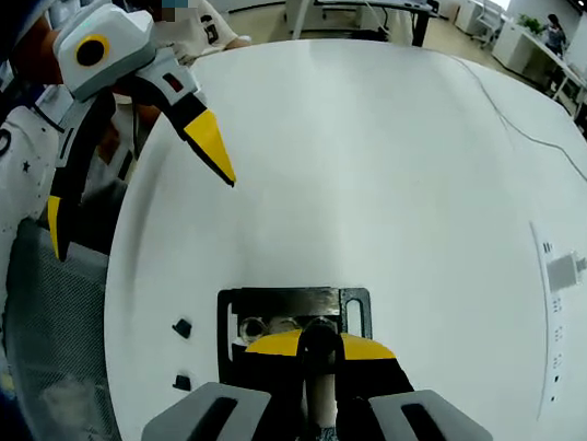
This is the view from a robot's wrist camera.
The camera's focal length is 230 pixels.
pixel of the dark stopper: (319, 337)
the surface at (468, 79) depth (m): 0.31
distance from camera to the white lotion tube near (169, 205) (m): no white lotion tube in this image
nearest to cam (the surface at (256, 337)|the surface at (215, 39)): surface at (256, 337)
